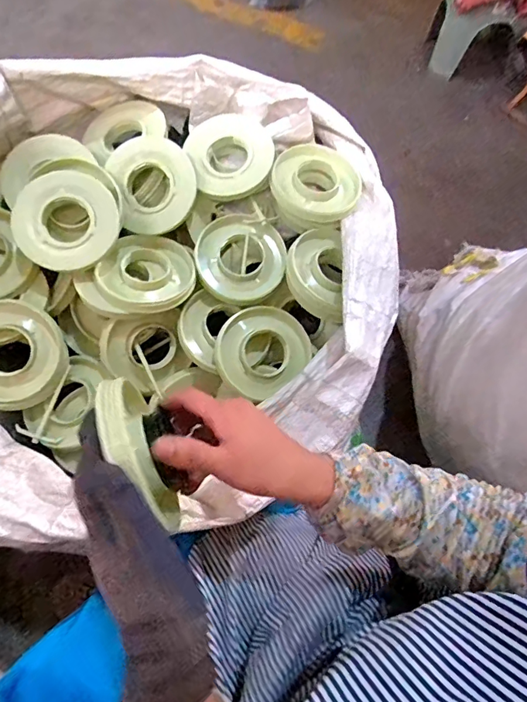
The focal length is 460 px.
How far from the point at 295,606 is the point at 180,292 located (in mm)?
409

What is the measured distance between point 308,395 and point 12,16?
88.03 inches

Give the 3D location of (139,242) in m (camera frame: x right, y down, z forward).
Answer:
(-0.178, -0.155, 0.659)

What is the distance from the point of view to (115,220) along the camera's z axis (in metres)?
0.607

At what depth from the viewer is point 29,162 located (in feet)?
2.106

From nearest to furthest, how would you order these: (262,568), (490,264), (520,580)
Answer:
(520,580), (262,568), (490,264)

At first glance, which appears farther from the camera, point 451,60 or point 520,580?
point 451,60

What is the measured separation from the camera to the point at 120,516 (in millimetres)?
289

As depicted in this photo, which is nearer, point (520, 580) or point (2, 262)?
point (520, 580)

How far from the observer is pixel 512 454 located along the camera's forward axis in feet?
1.820

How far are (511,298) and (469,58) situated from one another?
197.4cm

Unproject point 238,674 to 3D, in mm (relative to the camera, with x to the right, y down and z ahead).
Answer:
(-24, 303, 431)

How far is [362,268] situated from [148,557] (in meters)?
0.456

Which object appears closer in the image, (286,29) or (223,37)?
(223,37)

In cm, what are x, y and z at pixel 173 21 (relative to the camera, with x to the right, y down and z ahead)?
(-31.7, -116.3, 162.4)

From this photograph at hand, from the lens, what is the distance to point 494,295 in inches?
32.52

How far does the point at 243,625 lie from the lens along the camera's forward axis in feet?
1.526

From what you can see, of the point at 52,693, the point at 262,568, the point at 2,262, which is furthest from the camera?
the point at 2,262

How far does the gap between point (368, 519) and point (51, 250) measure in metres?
0.499

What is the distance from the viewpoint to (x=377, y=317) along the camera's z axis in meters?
0.595

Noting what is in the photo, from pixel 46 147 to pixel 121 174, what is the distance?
10.8 cm

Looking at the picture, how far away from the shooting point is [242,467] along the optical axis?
34.5cm

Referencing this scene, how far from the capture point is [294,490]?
0.348m
